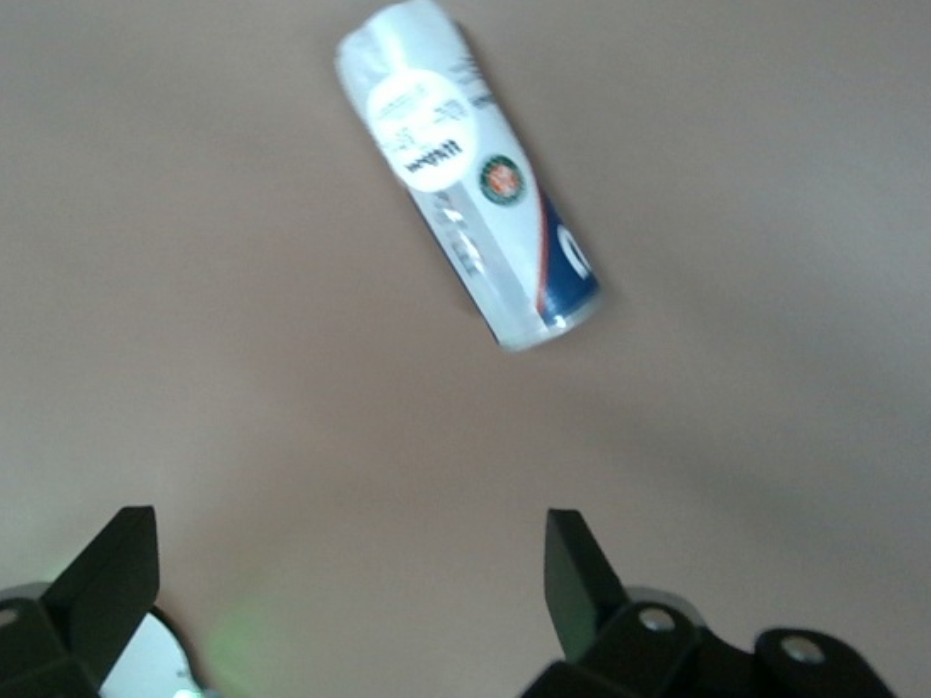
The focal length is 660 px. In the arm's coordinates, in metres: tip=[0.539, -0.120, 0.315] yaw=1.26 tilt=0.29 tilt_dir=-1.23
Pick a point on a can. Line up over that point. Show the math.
Can: at (411, 78)
Where the gripper would land: (471, 290)
Gap right in the image ≈ -0.034 m
Gap up in the image ≈ 0.127 m
Image right, in the arm's axes = (cos(yaw), sin(yaw)) = (cos(1.26), sin(1.26)) = (0.306, 0.952)
Image up, in the arm's axes = (-sin(yaw), cos(yaw)) = (-0.952, 0.306)
Move = gap right × image right + gap up × image up = -0.034 × (0.306, 0.952) + 0.127 × (-0.952, 0.306) = (-0.131, 0.006) m
Goal = tip + move = (0.539, -0.120) + (-0.131, 0.006) = (0.408, -0.114) m
Distance to move = √((-0.131)² + 0.006²) = 0.131 m
Lined up to begin with (within 0.02 m)? 0.131 ≥ 0.02, so no
